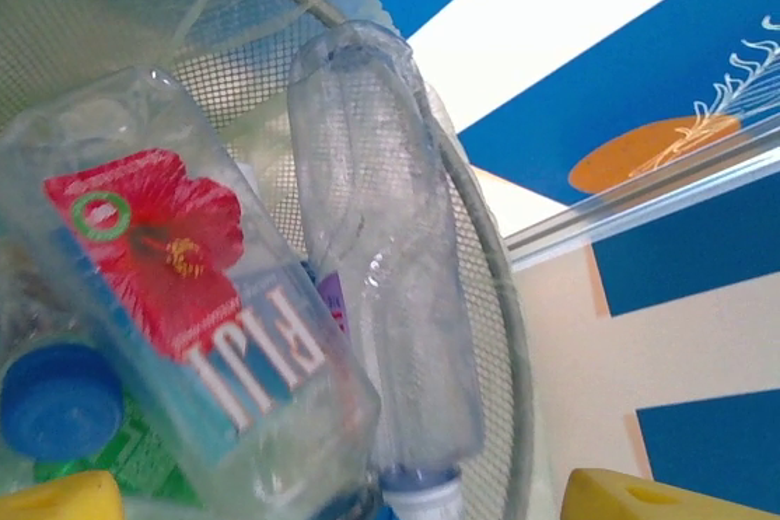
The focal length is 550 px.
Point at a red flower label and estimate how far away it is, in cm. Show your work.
Location: (158, 230)
Opposite edges: (117, 161), (228, 320)
Span in the image = √((228 - 117)² + (320 - 161)²) = 194 px
Physical span ≈ 4.8 cm
Distance from the camera = focal length · physical span / span in the image = 550 · 4.8 / 194 = 13.6 cm
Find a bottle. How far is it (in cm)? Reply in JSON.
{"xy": [374, 182], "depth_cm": 19.8}
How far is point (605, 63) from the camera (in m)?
0.428
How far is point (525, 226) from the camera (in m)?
0.721
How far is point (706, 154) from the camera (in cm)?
57.0
